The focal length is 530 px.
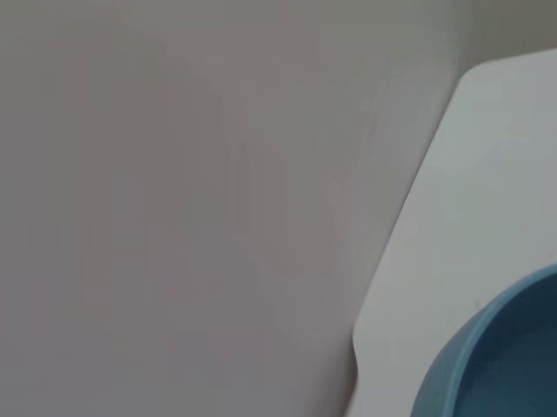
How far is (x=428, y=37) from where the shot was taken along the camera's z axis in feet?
2.035

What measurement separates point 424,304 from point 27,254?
0.317 m

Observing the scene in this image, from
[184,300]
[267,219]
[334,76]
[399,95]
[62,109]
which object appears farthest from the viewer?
[399,95]

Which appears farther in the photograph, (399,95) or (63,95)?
(399,95)

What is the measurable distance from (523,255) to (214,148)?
263 mm

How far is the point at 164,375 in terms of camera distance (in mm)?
321

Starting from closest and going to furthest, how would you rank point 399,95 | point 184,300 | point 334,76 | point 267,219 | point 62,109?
point 62,109
point 184,300
point 267,219
point 334,76
point 399,95

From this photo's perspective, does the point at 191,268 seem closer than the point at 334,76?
Yes

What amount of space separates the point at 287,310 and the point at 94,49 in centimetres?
22.8

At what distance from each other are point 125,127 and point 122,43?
0.049m

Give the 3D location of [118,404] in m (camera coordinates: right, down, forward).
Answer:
(-0.086, 0.108, 0.298)

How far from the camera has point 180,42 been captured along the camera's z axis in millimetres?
344

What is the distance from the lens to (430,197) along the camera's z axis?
0.539m

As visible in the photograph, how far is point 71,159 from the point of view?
285 mm

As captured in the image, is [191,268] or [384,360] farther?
[384,360]

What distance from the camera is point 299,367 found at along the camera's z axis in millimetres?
412

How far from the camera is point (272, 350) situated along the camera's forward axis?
0.392m

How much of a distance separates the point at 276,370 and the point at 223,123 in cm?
18.4

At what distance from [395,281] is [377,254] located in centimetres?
3.3

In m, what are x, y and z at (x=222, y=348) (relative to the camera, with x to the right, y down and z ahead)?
(-0.034, 0.093, 0.356)

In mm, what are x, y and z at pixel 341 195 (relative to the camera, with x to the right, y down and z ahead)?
(61, -13, 471)

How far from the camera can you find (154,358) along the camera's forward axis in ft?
1.038

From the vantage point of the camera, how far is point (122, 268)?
11.97 inches
